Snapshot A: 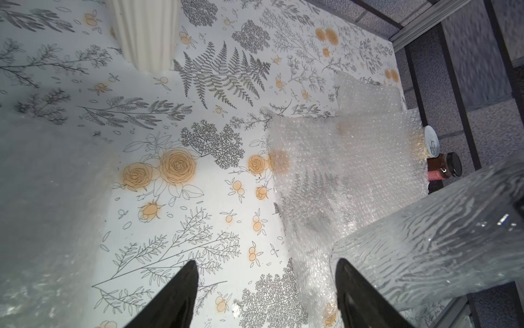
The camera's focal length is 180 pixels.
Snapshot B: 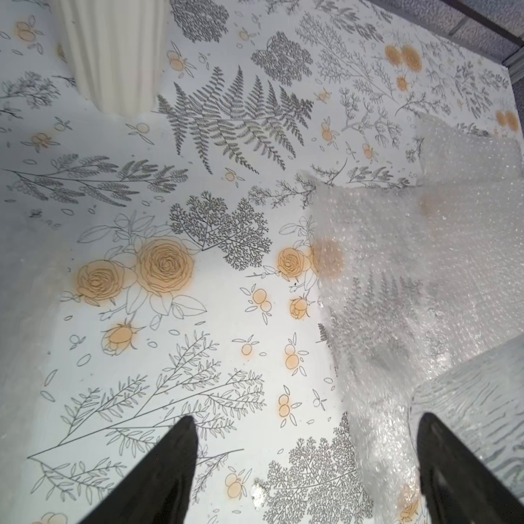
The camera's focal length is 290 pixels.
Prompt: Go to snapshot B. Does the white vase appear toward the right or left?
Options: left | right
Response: left

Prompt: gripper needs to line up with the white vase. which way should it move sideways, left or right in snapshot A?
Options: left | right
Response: left

